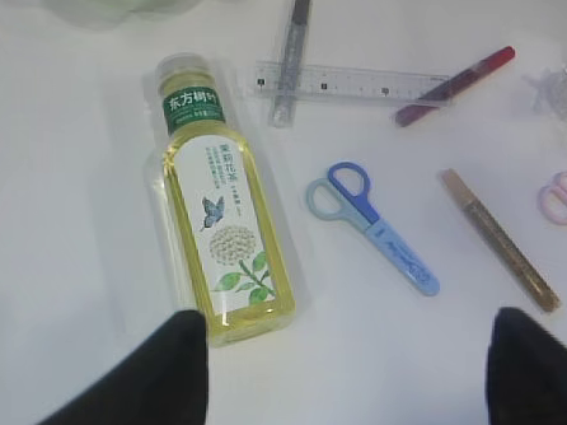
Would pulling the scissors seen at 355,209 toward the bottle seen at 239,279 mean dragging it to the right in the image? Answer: no
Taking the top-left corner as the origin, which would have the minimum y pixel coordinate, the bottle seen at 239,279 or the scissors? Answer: the scissors
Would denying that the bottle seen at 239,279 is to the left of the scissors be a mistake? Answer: yes
